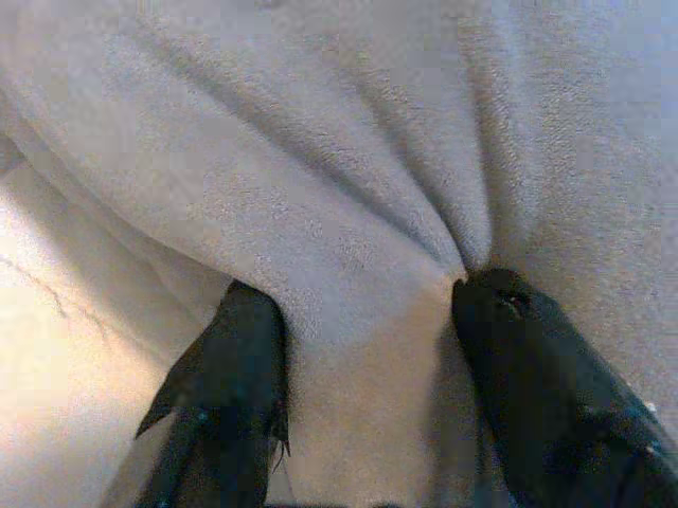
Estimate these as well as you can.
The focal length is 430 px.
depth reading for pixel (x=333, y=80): 0.081 m.
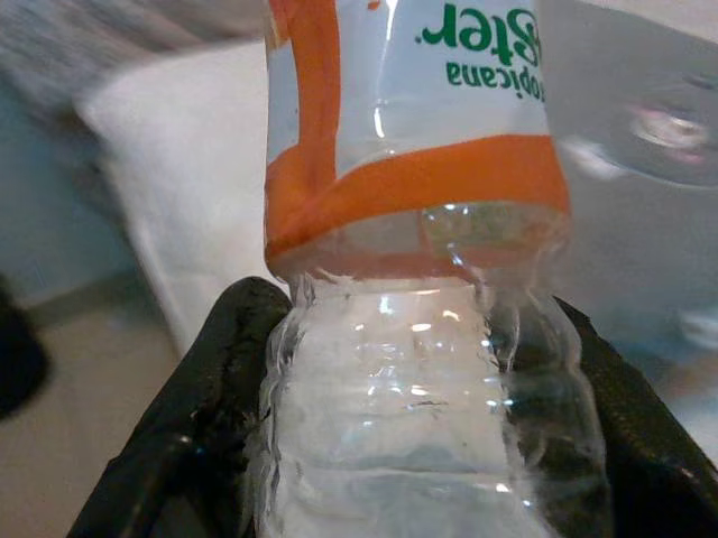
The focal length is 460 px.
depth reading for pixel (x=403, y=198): 0.062 m.
